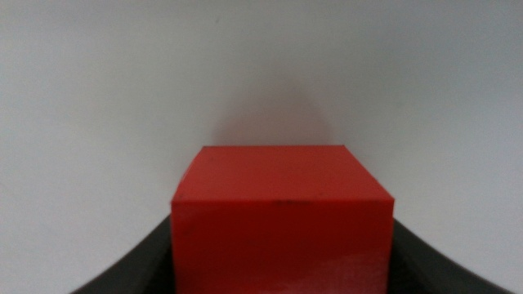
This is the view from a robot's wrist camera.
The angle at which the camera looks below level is 80 deg.
